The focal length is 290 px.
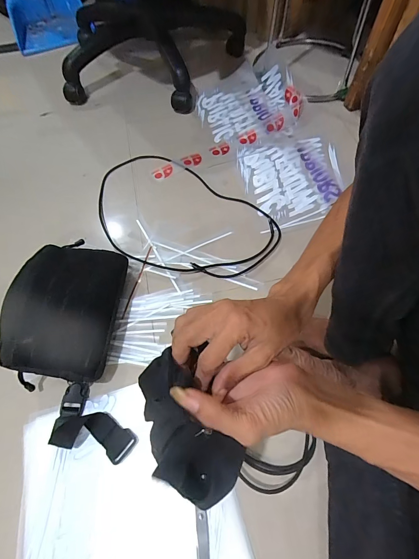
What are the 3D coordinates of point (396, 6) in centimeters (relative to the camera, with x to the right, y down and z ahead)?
(44.1, -64.4, 67.7)

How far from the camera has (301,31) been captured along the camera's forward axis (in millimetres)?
1210

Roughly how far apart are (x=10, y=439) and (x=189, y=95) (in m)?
1.001

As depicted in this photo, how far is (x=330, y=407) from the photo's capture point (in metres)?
0.249

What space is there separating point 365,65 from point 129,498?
44.20 inches

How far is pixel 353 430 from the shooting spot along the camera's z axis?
0.245 meters

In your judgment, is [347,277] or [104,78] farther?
[104,78]

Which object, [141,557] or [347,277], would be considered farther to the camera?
[141,557]

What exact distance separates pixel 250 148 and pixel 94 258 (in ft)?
1.666

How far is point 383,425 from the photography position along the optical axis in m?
0.245

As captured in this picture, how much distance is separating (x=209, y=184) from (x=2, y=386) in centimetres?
64.2

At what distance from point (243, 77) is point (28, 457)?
1.143 meters

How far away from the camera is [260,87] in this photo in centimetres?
92.7

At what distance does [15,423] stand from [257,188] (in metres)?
0.738

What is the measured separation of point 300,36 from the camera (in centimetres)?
120.1

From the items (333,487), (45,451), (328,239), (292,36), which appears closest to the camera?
(328,239)

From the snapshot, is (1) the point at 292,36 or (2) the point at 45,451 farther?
(1) the point at 292,36

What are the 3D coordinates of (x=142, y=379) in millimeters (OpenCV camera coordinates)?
(-65, 98, 280)

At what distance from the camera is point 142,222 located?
0.666 meters

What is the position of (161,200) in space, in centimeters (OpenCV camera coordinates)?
(-11.6, -19.1, 69.9)

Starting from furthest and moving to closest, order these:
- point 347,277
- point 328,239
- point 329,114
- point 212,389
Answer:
point 329,114 > point 328,239 > point 347,277 > point 212,389

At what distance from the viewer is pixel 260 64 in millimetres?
954

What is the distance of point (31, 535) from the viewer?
0.411 m
